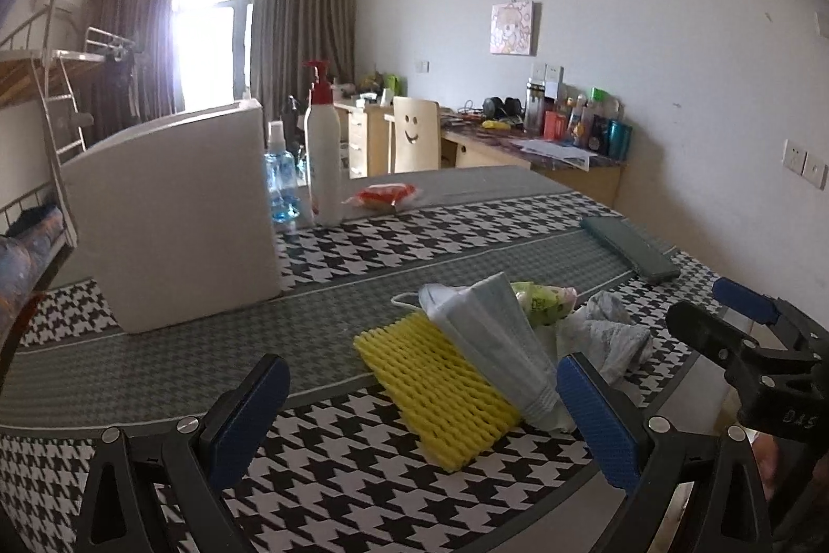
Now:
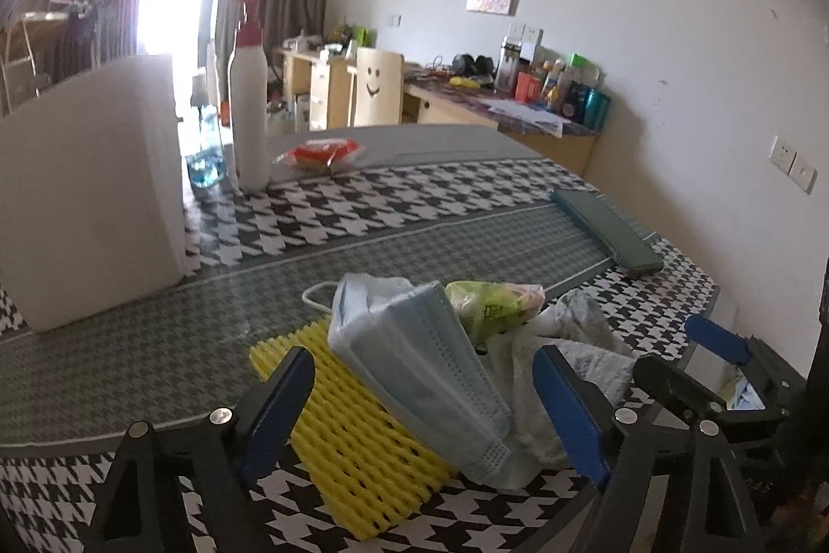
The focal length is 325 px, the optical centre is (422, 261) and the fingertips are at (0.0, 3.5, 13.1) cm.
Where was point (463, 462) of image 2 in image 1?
[525, 402]
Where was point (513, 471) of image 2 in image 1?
[562, 413]
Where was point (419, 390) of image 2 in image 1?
[493, 343]
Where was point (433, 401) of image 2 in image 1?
[503, 351]
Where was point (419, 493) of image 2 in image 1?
[492, 431]
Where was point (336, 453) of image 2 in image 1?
[429, 402]
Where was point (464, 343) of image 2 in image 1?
[522, 316]
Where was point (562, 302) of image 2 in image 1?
[591, 301]
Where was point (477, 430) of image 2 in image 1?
[535, 376]
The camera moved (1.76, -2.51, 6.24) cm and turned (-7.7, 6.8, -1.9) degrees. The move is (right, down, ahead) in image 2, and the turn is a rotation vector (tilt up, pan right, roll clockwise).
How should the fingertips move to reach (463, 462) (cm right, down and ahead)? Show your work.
Match in image 1: (525, 402)
Lens distortion: too large to triangulate
Estimated depth ~ 11.2 cm
Right of the camera ~ 1.6 cm
Down from the camera ~ 8.1 cm
Offset = (right, down, depth) - fingertips = (1.6, 8.1, 11.2) - (0.0, 3.5, 13.1) = (1.6, 4.6, -1.9) cm
Would closing now pinch that exact spot? no
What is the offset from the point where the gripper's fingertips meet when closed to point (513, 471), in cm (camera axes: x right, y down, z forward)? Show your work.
Match in image 1: (562, 413)
Lens distortion: too large to triangulate
Estimated depth ~ 12.2 cm
Right of the camera ~ 4.2 cm
Down from the camera ~ 9.6 cm
Offset = (right, down, depth) - fingertips = (4.2, 9.6, 12.2) - (0.0, 3.5, 13.1) = (4.2, 6.1, -0.9) cm
Would closing now pinch that exact spot? no
